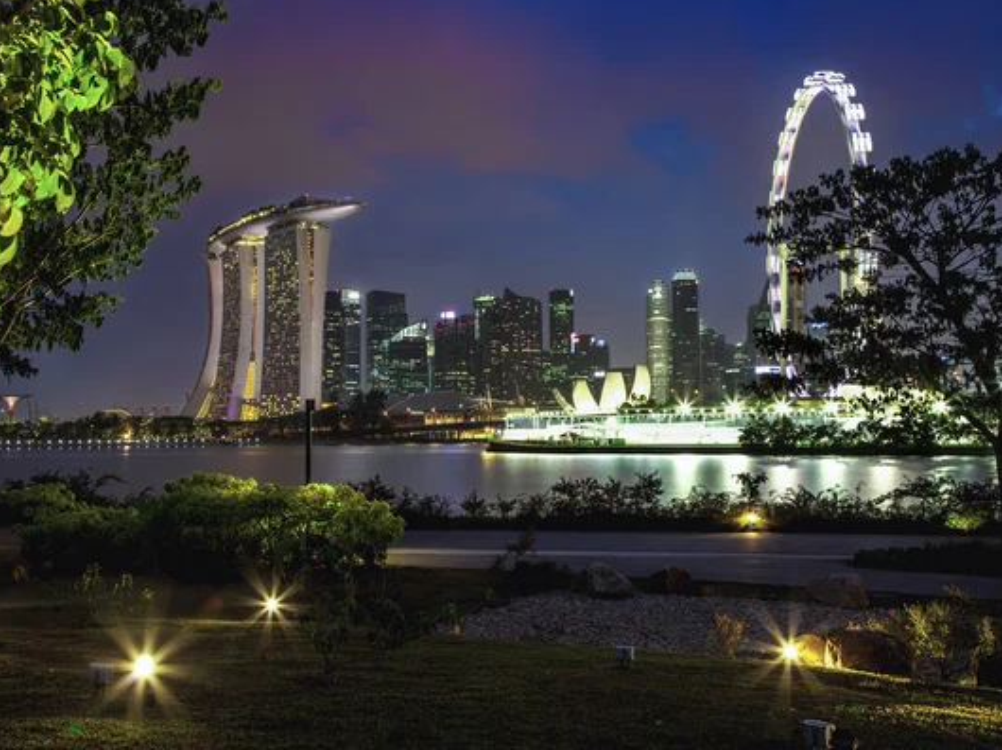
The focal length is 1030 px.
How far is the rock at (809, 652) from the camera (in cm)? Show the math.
Edge pixels: (809, 632), (809, 666)
Actual span: about 27.6 cm
Span in pixels = 666 - 632 = 34 px
Distance from the camera = focal length * actual span / span in pixels = 1030 * 27.6 / 34 = 836.1 cm
